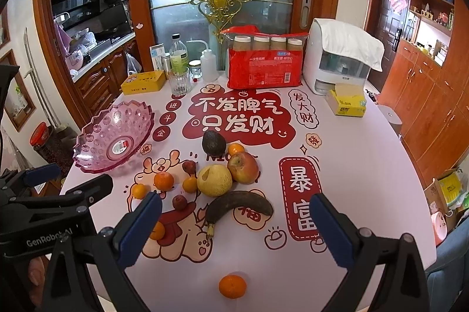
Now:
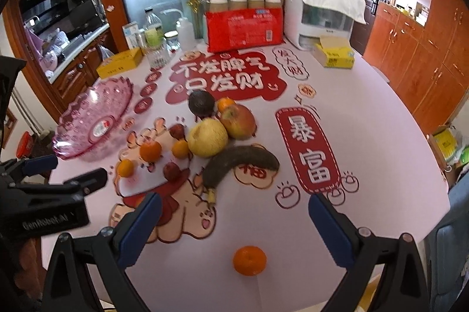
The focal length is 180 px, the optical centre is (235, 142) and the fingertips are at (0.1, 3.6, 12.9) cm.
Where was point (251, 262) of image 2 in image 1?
[232, 287]
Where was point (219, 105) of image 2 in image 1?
[229, 149]
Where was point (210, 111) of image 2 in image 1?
[221, 153]
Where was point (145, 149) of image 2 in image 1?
[159, 179]
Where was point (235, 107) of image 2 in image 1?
[243, 156]
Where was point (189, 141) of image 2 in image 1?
[199, 180]
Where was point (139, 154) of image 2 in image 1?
[153, 181]
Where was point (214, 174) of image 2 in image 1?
[215, 211]
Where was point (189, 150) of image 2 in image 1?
[197, 188]
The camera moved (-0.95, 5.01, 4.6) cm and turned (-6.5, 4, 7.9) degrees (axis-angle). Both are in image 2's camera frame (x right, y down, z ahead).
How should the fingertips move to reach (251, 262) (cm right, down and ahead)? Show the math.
In image 1: (232, 287)
Lens distortion: too large to triangulate
Estimated depth ≈ 19.4 cm
Right of the camera ≈ 2.0 cm
Down from the camera ≈ 15.5 cm
From the fingertips = (right, down, depth) - fingertips = (2.0, 15.5, 19.4) - (0.1, 3.6, 12.9) = (1.9, 11.9, 6.5) cm
Between the fingers? no
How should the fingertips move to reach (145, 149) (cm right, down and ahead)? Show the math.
In image 1: (159, 179)
Lens distortion: too large to triangulate
Estimated depth ≈ 30.5 cm
Right of the camera ≈ -16.8 cm
Down from the camera ≈ 1.4 cm
From the fingertips = (right, down, depth) - fingertips = (-16.8, 1.4, 30.5) - (0.1, 3.6, 12.9) = (-16.9, -2.2, 17.6) cm
Between the fingers? no
